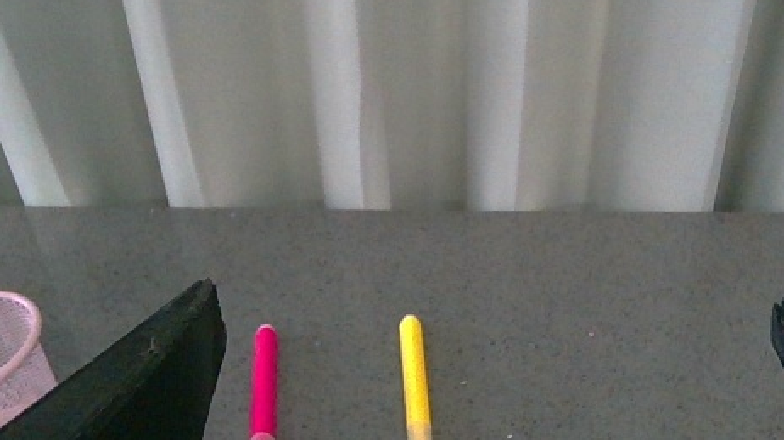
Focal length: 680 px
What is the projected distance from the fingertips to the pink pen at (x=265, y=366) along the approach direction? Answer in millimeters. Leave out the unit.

248

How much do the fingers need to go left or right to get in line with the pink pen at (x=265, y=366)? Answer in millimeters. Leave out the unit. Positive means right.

-123

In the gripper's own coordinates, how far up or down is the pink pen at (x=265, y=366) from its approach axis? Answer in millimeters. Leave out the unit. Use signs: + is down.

286

